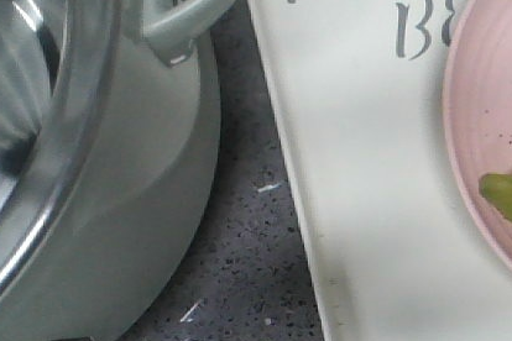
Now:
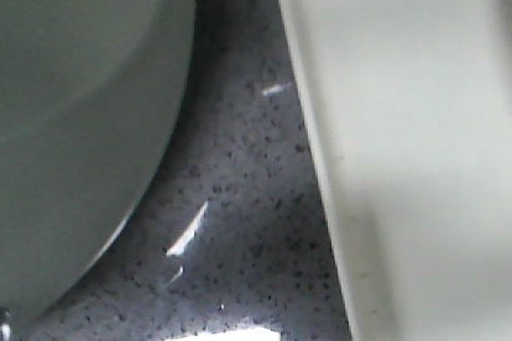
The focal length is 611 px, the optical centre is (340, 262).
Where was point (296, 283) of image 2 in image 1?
[288, 332]
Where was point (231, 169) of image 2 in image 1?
[240, 246]
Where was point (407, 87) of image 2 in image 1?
[368, 185]
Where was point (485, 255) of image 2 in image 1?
[431, 306]
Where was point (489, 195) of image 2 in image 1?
[431, 262]
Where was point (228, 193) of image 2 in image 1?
[237, 264]
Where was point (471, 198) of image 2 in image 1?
[418, 264]
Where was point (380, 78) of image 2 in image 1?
[348, 180]
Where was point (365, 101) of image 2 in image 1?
[338, 196]
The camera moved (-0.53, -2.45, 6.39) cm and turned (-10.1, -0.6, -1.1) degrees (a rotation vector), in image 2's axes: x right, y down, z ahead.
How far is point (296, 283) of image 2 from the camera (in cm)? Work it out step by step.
In image 1: (288, 332)
Lens distortion: small
Corrected for the turn = (288, 332) rotated by (10.1, 0.6, 1.1) degrees = (294, 223)
Shift in y = 223 − 283 = -60 px
Pixels from centre = 223 − 262 = -39 px
Depth = (focal length × move down − pixels from centre × move ahead) / shift = (611 × (-2.45) − (-39) × 6.39) / (-60) = (-1496.95 − (-249.21)) / (-60) = -1247.74 / (-60) = 20.8 cm
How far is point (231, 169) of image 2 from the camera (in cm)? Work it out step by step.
In image 1: (240, 246)
Lens distortion: small
Corrected for the turn = (240, 246) rotated by (10.1, 0.6, 1.1) degrees = (246, 135)
Shift in y = 135 − 169 = -34 px
Pixels from centre = 135 − 262 = -127 px
Depth = (focal length × move down − pixels from centre × move ahead) / shift = (611 × (-2.45) − (-127) × 6.39) / (-34) = (-1496.95 − (-811.53)) / (-34) = -685.42 / (-34) = 20.2 cm
